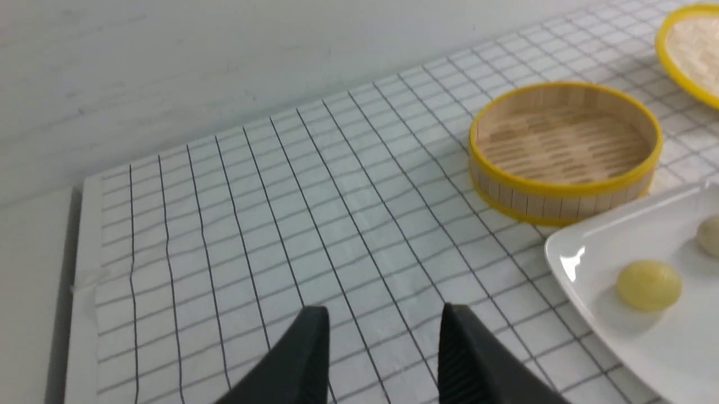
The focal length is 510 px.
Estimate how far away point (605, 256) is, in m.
0.560
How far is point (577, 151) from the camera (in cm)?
65.9
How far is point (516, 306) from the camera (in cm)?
54.2
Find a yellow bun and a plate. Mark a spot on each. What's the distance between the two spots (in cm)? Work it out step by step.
Yellow bun: at (647, 281), depth ≈ 48.9 cm
Plate: at (663, 343), depth ≈ 48.1 cm
Gap across the image ≈ 5.8 cm
Depth gap = 48.9 - 48.1 = 0.8 cm
Straight-line distance = √(gap across the image² + depth gap²) = √(5.8² + 0.8²) = 5.9 cm
